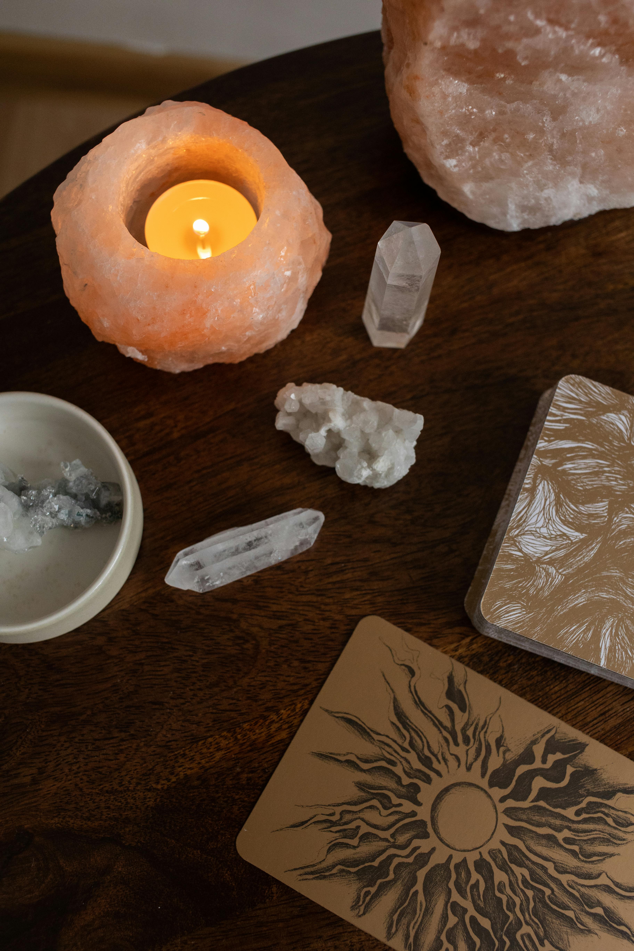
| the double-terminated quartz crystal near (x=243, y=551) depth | 12.3 in |
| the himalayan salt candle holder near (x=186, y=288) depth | 11.4 in |
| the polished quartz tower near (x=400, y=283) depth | 12.0 in |
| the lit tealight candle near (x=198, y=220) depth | 12.5 in |
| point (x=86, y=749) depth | 12.0 in |
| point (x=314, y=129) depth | 14.5 in |
